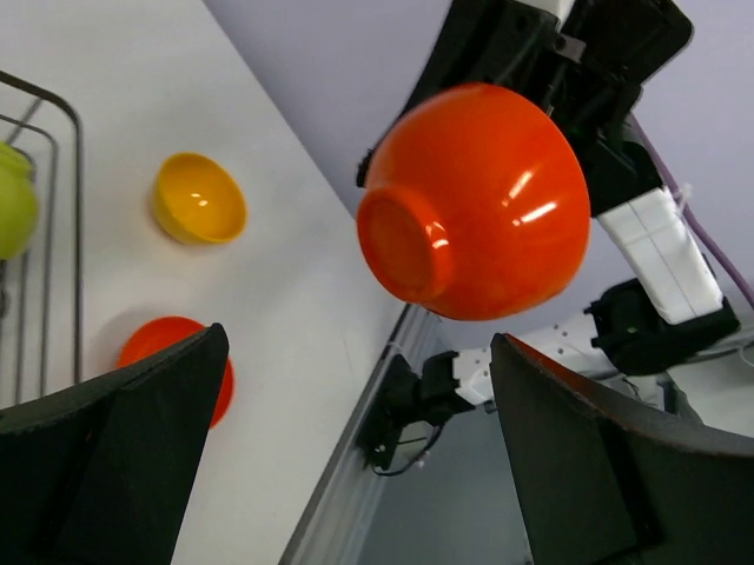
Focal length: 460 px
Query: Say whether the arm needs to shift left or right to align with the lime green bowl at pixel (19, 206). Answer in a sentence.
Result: To reach the lime green bowl at pixel (19, 206), the hand has to go left.
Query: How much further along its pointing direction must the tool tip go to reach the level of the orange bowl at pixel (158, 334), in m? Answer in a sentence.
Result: Looking down the gripper's axis, the fingertips are behind the orange bowl at pixel (158, 334) by 0.157 metres.
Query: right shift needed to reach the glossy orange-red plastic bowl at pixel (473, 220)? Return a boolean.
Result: True
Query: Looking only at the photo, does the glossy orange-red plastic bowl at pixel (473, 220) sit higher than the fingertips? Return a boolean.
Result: True.
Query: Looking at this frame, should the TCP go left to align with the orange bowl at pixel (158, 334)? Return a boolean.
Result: True
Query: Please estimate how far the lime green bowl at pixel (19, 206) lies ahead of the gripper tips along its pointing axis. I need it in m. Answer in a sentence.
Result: In the gripper's forward direction, the gap from the tips to the lime green bowl at pixel (19, 206) measures 0.158 metres.
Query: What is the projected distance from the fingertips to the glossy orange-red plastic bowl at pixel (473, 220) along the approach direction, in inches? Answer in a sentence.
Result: The gripper's remaining advance to be level with the glossy orange-red plastic bowl at pixel (473, 220) is 1.9 inches.
